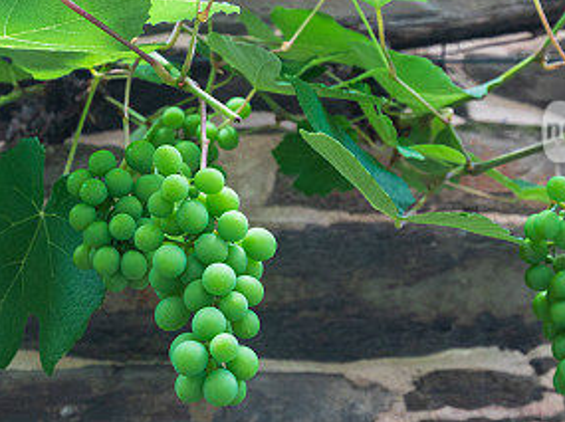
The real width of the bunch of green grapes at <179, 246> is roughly 8.6 centimeters.
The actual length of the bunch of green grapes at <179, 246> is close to 13.0 centimeters.
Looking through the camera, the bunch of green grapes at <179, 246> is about 58.6 centimeters away.
